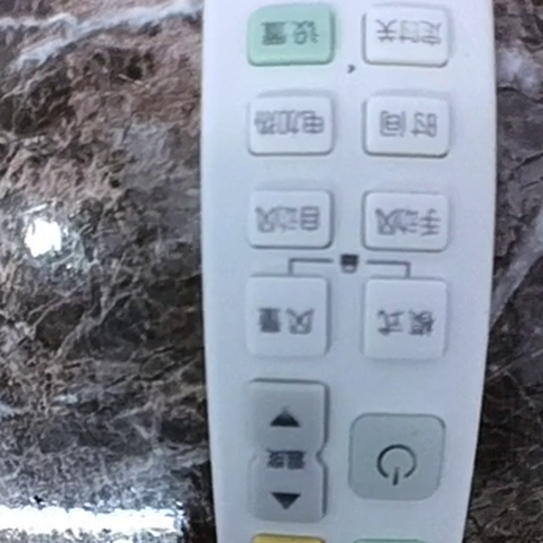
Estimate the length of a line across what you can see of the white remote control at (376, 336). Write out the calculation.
True span ~ 3.6 cm
Endpoints: (205, 336), (486, 336)
Apparent span = 486 - 205 = 281 px
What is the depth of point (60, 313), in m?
0.088
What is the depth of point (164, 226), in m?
0.083
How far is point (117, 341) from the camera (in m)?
0.089
